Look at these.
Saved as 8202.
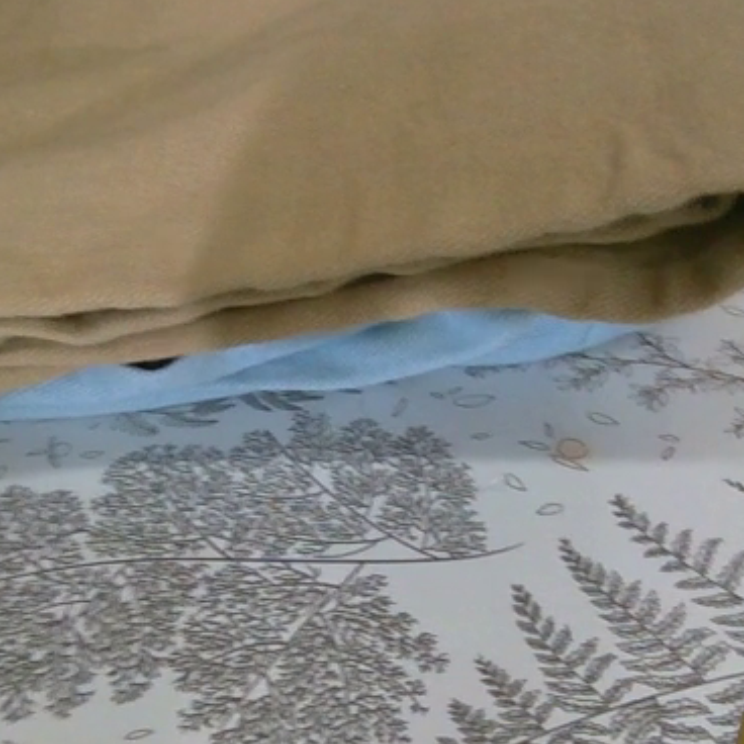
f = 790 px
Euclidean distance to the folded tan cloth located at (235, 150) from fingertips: 5.6 inches
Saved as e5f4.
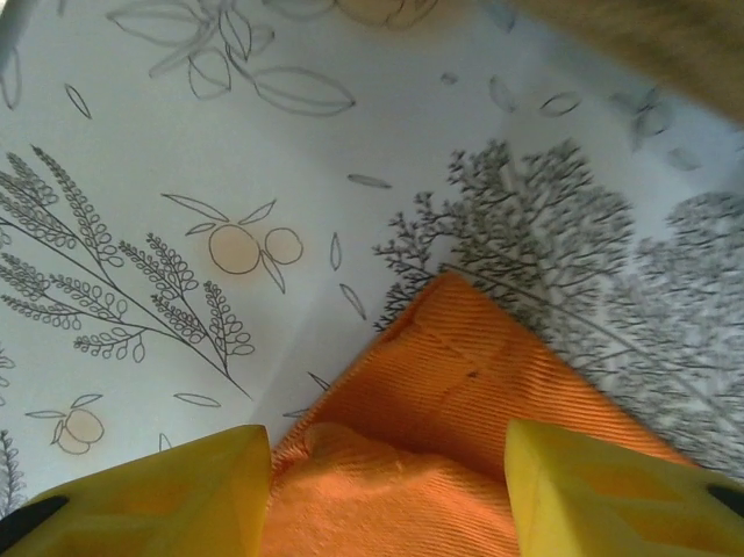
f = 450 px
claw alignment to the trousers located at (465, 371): 0.7 inches to the right, 0.2 inches up
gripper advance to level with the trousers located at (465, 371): 0.6 inches
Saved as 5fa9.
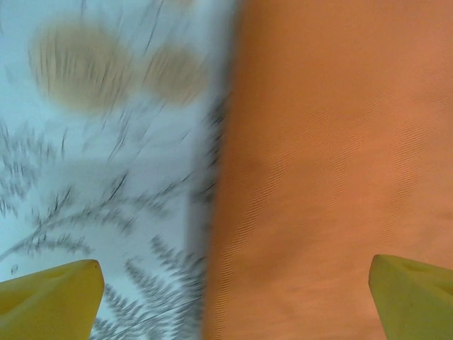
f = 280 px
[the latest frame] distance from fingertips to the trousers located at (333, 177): 3.6 inches
